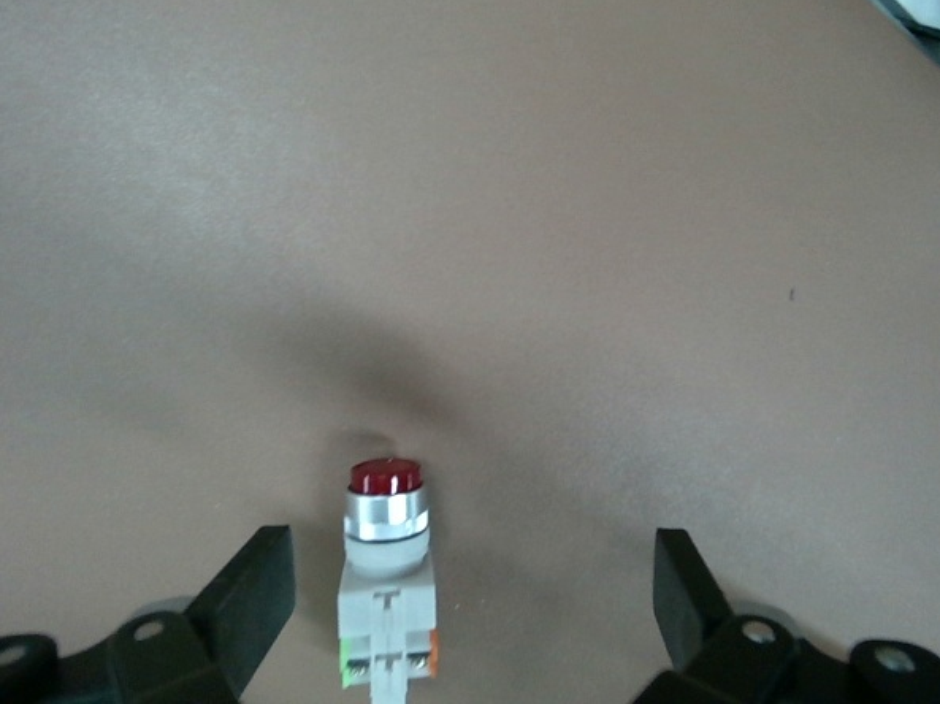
1. For alignment with the red cap at 382,474, what lateral step should the arm take?
About 32 millimeters left, I think.
2. How far must the end effector move forward until its tips are level with the red cap at 382,474?
Something like 37 millimeters.
3. Gripper-frame vertical error to the red cap at 382,474?
Jog 12 millimeters up.
